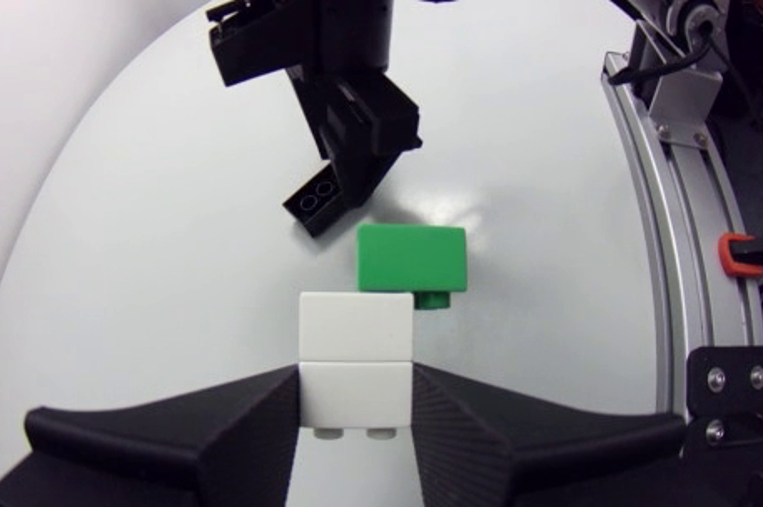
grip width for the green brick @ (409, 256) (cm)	1.9
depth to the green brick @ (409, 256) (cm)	11.0
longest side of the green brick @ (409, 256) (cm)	3.2
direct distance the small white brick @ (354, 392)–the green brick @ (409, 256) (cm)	4.2
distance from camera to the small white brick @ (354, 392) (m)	0.103
